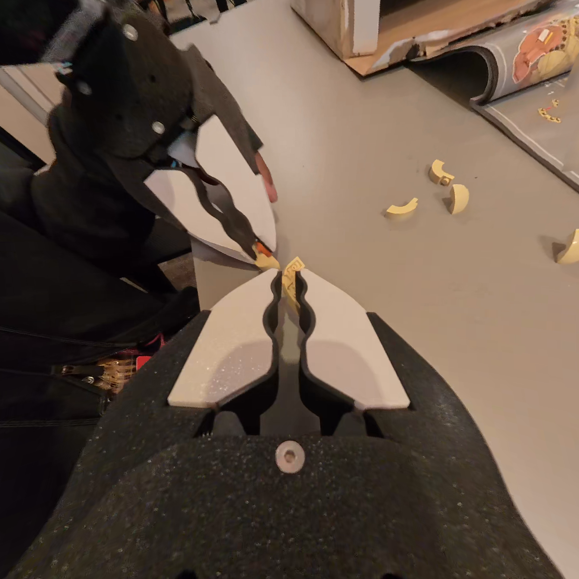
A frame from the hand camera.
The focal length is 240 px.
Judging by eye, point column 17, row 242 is 8.5 inches from the camera.
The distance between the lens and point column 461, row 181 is 8.1 inches.
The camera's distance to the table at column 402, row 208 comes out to 7.8 inches.
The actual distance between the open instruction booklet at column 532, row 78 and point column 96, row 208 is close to 16.8 inches.
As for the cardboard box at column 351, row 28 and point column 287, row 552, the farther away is the cardboard box at column 351, row 28.
